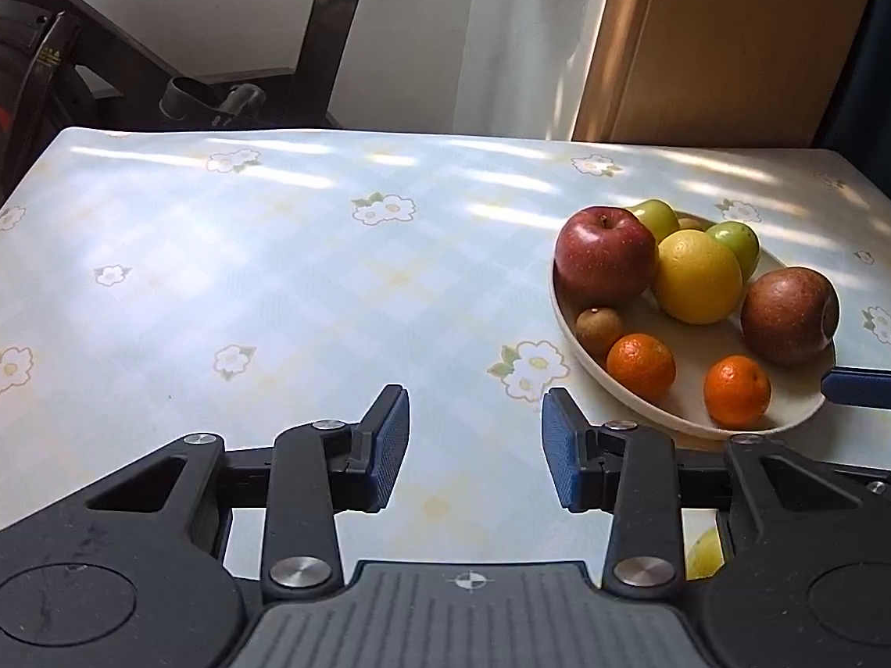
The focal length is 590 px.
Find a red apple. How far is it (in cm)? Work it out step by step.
Pixel: (606, 252)
Endpoints: (555, 254), (656, 259)
Size in the image = √((656 - 555)² + (259 - 254)²) = 101 px
Physical size ≈ 5.8 cm
Distance = focal length · physical size / size in the image = 590 · 5.8 / 101 = 33.9 cm
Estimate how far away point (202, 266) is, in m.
0.340
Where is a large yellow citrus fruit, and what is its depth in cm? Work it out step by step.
Pixel: (698, 284)
Endpoints: (691, 324), (706, 234)
Size in the image = √((706 - 691)² + (324 - 234)²) = 91 px
Physical size ≈ 5.5 cm
Distance = focal length · physical size / size in the image = 590 · 5.5 / 91 = 35.7 cm
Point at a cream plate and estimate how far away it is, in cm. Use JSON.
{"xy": [698, 348], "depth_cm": 34.2}
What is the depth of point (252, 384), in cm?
28.2
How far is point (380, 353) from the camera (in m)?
0.312
